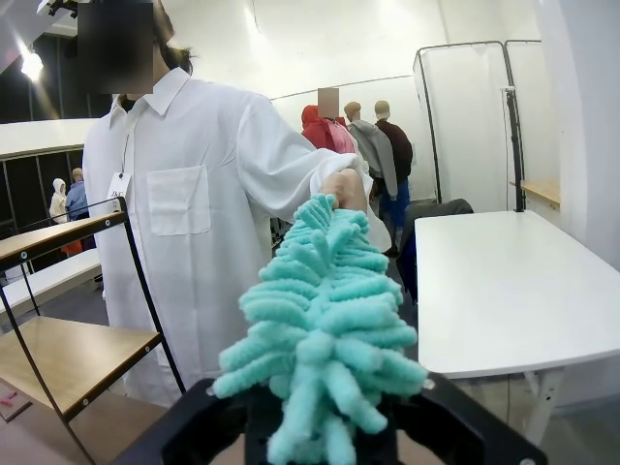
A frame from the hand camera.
**Tell me if the spot at (x=564, y=262) is nearer to the camera than 0.4 m. (Y/N)**
N

**Depth-wise, the spot at (x=547, y=73) or the spot at (x=530, y=375): which comes first?**
the spot at (x=530, y=375)

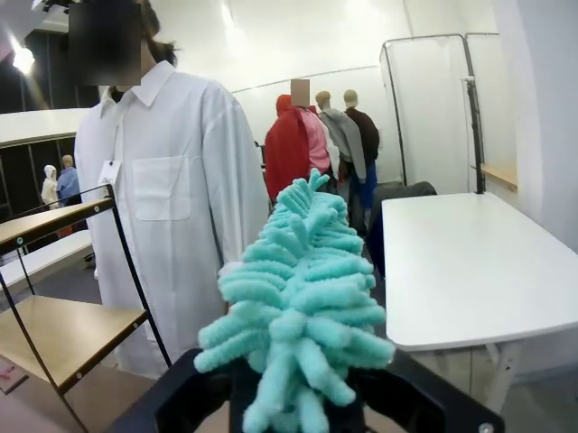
**Tell me if the spot at (x=211, y=133) is nearer to the camera than 1.5 m. (Y/N)**
Y

**Depth-wise, the spot at (x=103, y=273) or the spot at (x=291, y=174): which comes first?**
the spot at (x=103, y=273)

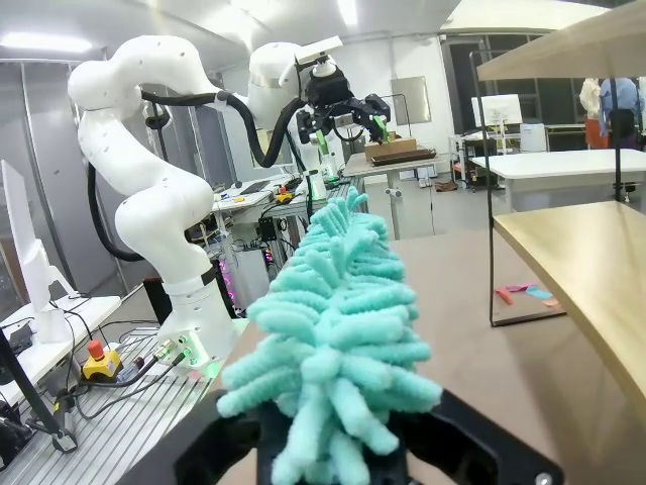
**Tell me if the spot at (x=231, y=268) is nearer to the camera than 2 m. (Y/N)**
N

**Depth-wise, the spot at (x=541, y=147) or the spot at (x=545, y=384): which comes first?**
the spot at (x=545, y=384)

